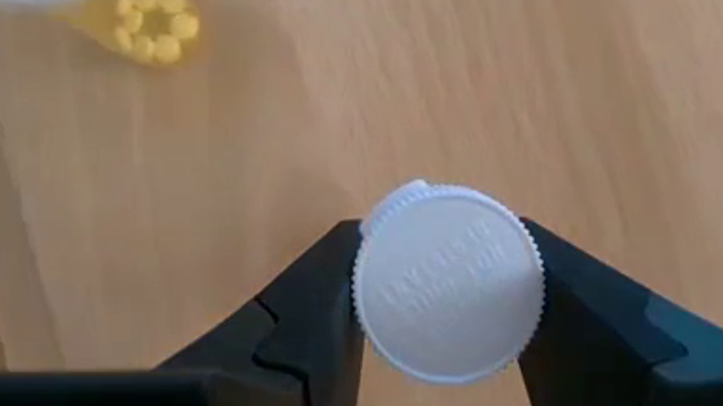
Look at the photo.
> Before I do anything, I need to know how wide the white cap at (450, 269) is. Tell me briefly.
Edge to edge, the white cap at (450, 269) spans 26 mm.
> i need the depth for the white cap at (450, 269)
Tell me briefly.
The white cap at (450, 269) lies at roughly 83 mm from the camera.
